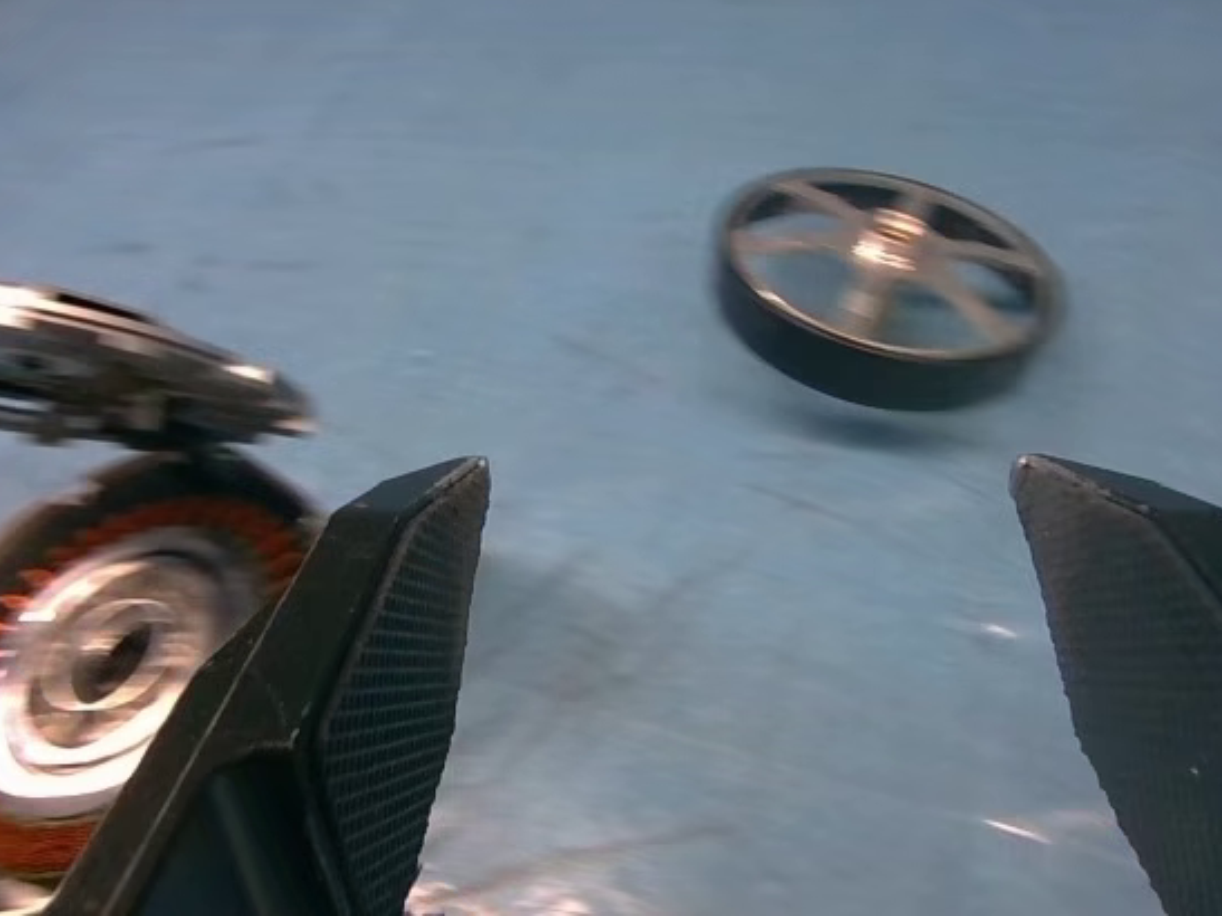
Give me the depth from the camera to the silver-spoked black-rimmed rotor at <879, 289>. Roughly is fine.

About 25 cm.

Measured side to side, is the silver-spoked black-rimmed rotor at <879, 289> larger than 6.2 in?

Nope.

